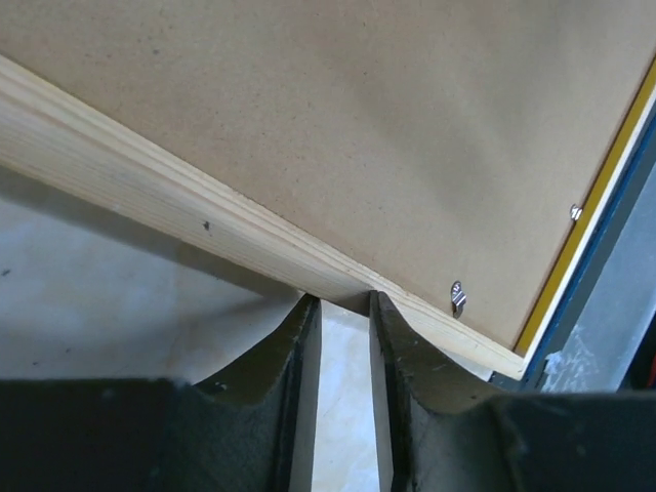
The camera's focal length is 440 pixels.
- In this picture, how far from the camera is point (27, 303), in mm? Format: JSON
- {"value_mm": 97}
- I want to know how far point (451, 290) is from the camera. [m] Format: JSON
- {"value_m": 0.211}
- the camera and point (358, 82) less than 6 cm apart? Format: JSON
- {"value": false}
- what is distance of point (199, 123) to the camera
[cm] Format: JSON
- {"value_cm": 10.5}
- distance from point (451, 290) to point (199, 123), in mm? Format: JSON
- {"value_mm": 147}
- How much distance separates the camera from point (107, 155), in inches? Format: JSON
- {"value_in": 3.6}
